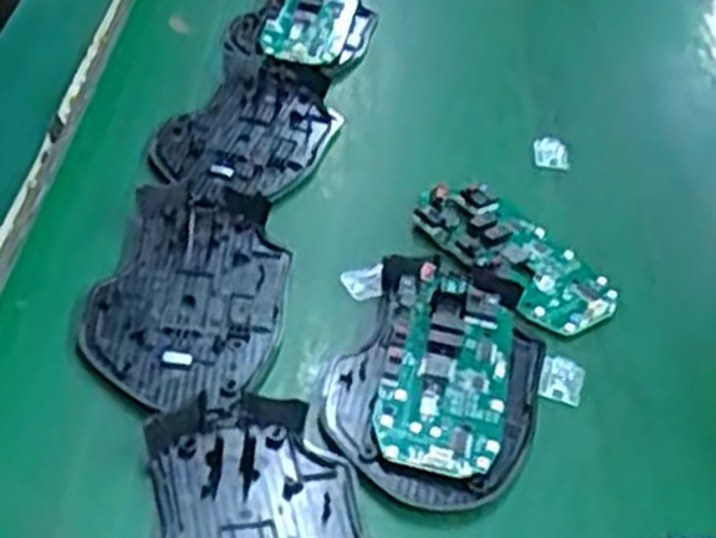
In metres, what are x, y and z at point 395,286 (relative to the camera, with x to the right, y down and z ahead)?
(0.015, 0.007, 0.405)

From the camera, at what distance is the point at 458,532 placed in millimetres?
340

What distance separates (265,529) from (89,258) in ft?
0.44

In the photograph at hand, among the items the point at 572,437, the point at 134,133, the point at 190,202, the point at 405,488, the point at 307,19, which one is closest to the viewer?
the point at 405,488

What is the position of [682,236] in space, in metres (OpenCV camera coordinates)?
(0.156, -0.016, 0.504)

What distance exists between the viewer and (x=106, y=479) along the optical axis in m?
0.33

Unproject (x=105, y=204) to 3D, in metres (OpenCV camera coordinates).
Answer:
(-0.105, -0.027, 0.418)

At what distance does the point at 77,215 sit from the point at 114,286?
0.05 metres

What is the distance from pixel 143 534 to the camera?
0.32m

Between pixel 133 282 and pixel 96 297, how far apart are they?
16 millimetres

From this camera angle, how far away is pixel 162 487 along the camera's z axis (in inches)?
13.11

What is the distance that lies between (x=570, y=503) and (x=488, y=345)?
0.07m

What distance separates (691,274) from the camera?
0.49 metres

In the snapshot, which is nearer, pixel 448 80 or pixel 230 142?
pixel 230 142

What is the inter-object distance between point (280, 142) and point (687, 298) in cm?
19.9

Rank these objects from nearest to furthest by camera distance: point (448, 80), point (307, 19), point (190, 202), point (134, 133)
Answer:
point (190, 202) → point (134, 133) → point (307, 19) → point (448, 80)

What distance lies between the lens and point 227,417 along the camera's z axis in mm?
354

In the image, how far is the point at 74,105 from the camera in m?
0.48

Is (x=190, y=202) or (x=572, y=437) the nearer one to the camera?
(x=572, y=437)

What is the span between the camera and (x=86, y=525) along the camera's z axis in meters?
0.32

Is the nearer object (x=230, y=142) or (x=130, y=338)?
(x=130, y=338)

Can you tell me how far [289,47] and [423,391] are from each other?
21.5cm

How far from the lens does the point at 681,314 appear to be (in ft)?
1.54
